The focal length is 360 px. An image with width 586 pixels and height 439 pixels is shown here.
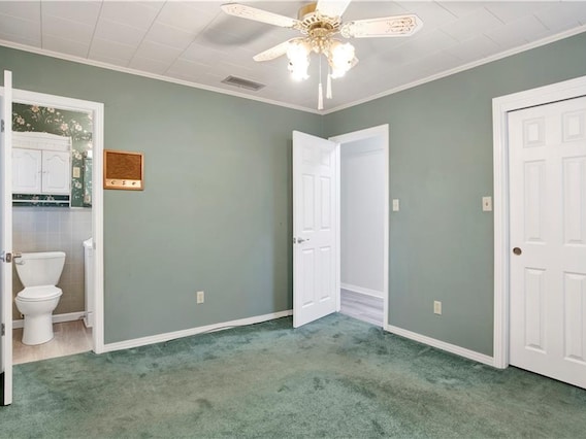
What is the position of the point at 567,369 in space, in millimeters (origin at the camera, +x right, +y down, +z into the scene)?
(1906, 1041, 2542)

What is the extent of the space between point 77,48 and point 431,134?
298 centimetres

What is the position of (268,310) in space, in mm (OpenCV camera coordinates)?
(-269, 1004, 3960)

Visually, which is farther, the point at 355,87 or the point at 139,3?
the point at 355,87

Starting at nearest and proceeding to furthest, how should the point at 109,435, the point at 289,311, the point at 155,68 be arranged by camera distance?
1. the point at 109,435
2. the point at 155,68
3. the point at 289,311

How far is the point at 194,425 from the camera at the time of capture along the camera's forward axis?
2.01 meters

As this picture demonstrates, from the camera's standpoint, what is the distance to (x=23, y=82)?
2668mm

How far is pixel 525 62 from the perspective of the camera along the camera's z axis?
269 centimetres

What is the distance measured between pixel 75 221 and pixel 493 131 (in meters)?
4.27

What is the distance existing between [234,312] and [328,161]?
6.47 ft

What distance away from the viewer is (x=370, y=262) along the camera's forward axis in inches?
213

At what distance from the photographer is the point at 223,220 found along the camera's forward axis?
364 cm

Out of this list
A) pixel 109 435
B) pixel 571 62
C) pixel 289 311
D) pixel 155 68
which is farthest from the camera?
pixel 289 311

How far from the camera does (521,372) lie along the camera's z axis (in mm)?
2719

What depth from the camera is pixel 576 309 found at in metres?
2.52

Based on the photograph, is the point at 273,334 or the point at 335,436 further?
the point at 273,334

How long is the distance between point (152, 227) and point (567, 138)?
3.30 metres

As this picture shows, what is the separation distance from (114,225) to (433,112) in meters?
2.98

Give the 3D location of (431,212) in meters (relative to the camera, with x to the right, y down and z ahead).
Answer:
(1.25, -0.06, 3.29)

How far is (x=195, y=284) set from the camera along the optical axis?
137 inches

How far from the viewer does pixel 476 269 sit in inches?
117

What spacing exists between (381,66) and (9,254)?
2.99m

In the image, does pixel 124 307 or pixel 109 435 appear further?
pixel 124 307
